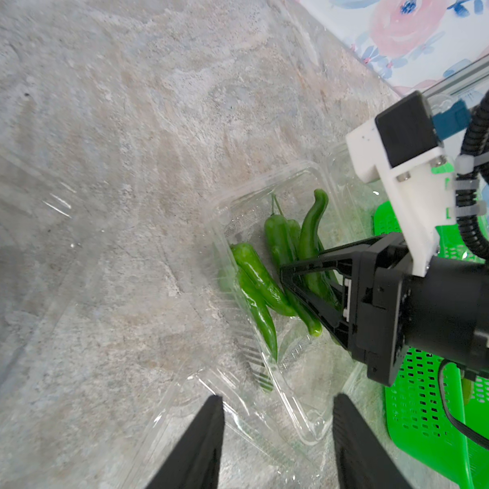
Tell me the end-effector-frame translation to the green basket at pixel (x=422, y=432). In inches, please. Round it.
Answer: Move 6 inches right, 8 inches down and 5 inches forward.
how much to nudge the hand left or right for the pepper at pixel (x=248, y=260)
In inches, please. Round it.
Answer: Left 1 inch.
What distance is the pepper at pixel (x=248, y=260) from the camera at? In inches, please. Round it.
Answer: 8 inches.
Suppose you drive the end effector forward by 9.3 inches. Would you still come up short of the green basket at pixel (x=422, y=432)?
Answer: No.
